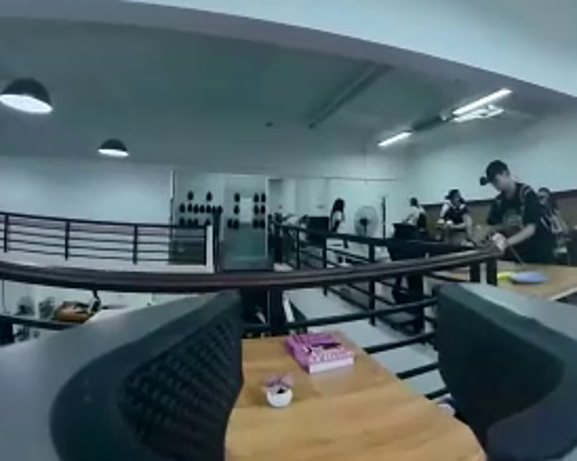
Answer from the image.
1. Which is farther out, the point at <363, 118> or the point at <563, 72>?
the point at <363, 118>
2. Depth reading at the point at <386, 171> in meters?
approx. 5.73 meters
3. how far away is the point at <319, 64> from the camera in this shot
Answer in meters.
approx. 3.96 meters
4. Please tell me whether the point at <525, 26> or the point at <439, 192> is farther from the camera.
the point at <439, 192>
